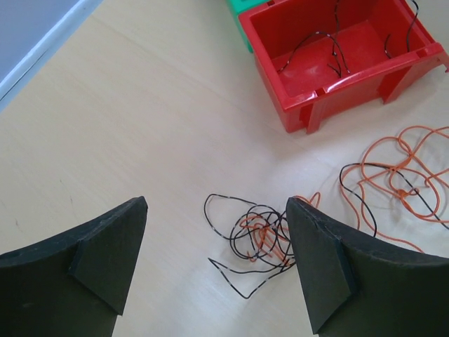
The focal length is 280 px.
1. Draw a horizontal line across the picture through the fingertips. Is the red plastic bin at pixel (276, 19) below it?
No
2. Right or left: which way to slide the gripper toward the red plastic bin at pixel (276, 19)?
Right
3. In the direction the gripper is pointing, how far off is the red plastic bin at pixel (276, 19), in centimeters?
22.2 cm
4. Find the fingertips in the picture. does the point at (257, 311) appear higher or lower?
Lower
